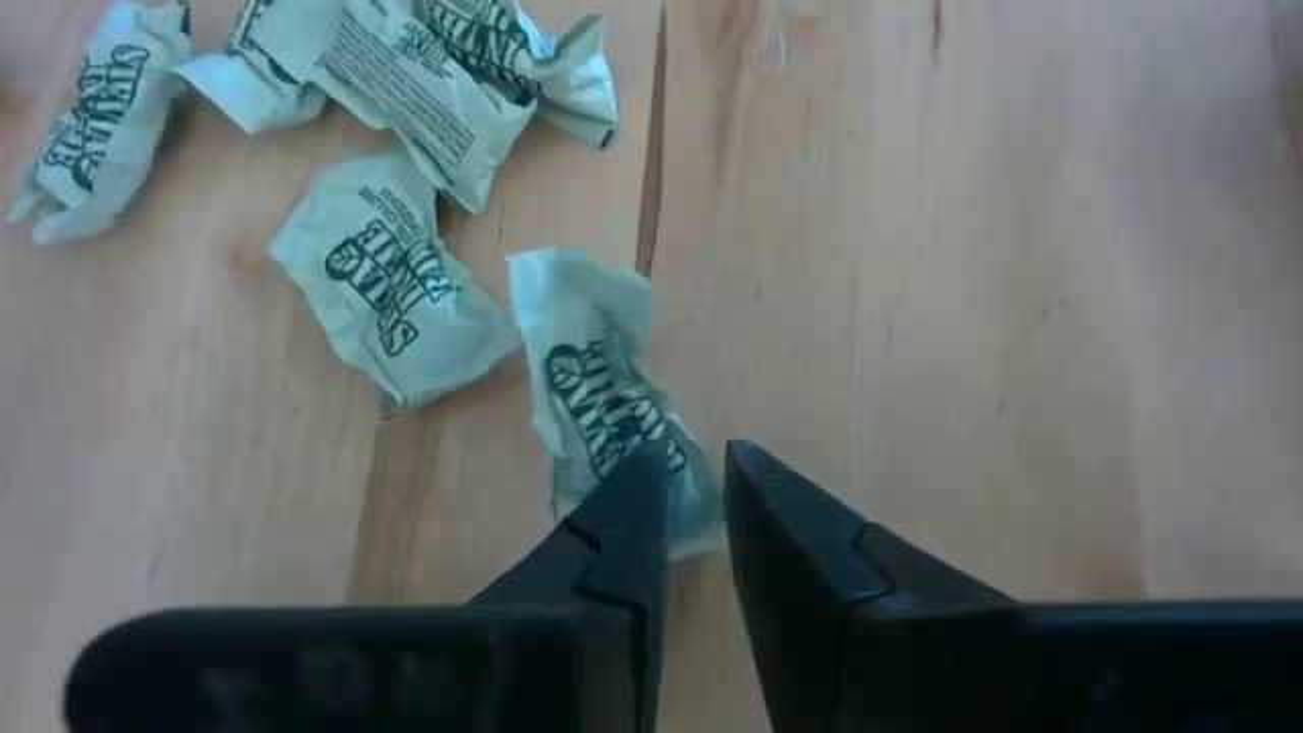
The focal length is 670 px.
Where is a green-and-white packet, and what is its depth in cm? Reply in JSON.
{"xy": [581, 304], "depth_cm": 10.6}
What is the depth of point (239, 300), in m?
0.125
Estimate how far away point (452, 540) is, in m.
0.112
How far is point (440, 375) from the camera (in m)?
0.109
